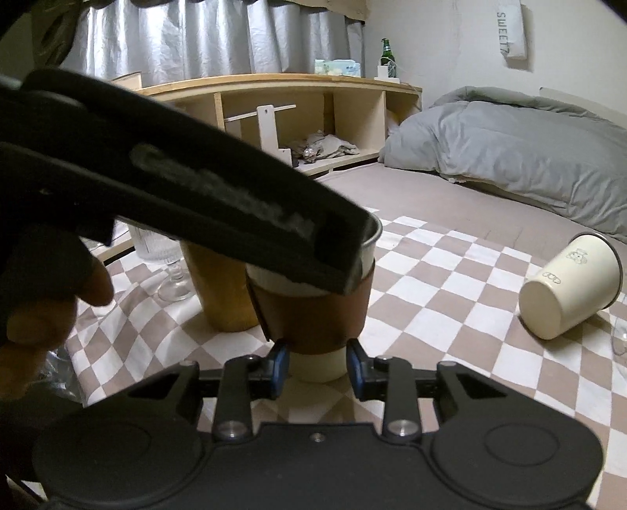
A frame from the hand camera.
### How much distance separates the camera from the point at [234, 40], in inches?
28.9 inches.

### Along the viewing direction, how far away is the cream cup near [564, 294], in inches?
6.7 inches.

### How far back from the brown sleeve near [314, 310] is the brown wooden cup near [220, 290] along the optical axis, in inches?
3.7 inches.

